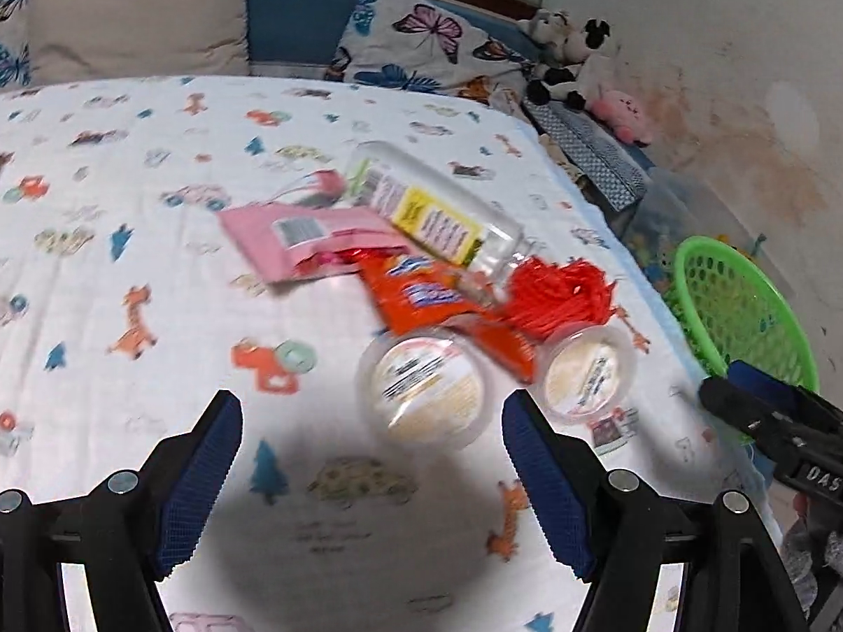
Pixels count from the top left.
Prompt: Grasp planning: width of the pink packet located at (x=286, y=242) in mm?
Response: 44 mm.

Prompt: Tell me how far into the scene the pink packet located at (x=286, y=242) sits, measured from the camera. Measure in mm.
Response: 249 mm.

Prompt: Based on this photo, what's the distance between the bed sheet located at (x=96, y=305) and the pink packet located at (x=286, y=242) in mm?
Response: 123 mm.

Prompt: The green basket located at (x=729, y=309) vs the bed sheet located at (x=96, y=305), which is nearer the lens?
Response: The bed sheet.

